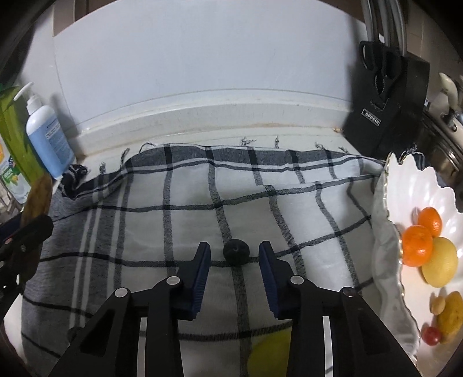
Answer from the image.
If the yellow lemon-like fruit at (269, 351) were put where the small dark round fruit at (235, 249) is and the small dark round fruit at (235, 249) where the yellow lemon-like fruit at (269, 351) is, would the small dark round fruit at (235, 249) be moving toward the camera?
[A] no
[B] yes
B

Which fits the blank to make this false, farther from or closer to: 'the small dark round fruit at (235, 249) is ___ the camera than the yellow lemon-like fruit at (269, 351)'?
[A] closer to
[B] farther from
A

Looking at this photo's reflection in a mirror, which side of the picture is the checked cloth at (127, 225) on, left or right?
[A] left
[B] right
B

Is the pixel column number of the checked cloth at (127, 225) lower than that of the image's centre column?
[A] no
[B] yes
B

